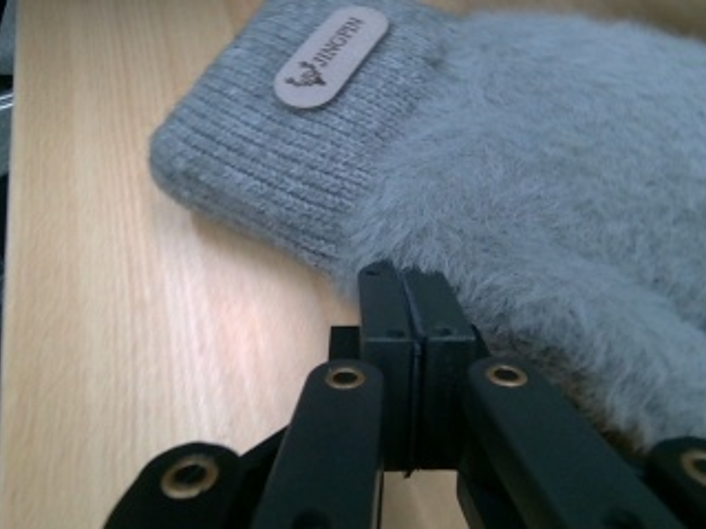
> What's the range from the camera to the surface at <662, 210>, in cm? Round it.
Around 10 cm
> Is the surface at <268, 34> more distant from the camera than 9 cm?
Yes
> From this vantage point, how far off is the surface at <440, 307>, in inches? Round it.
Around 3 in
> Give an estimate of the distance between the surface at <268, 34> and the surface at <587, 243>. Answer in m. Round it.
Around 0.11 m
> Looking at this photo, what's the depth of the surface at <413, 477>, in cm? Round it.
Around 9 cm
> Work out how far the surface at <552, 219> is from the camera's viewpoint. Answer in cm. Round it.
Around 10 cm
